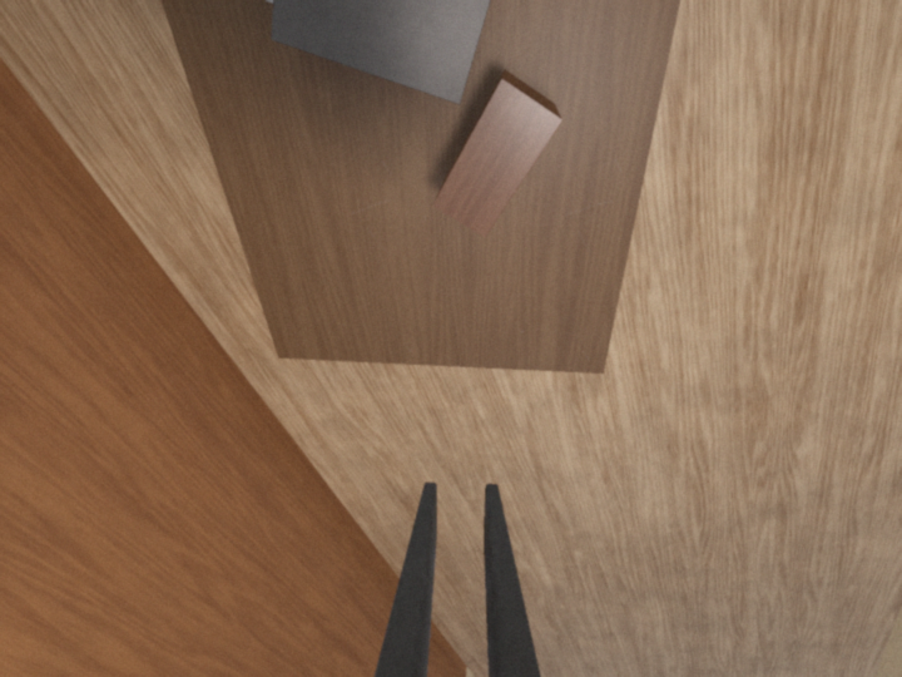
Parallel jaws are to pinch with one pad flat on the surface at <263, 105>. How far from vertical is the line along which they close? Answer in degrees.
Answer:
~0°
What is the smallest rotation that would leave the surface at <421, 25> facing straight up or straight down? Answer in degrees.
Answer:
~10°
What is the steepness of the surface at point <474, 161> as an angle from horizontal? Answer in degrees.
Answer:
~0°
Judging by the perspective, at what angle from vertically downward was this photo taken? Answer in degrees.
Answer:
~36°
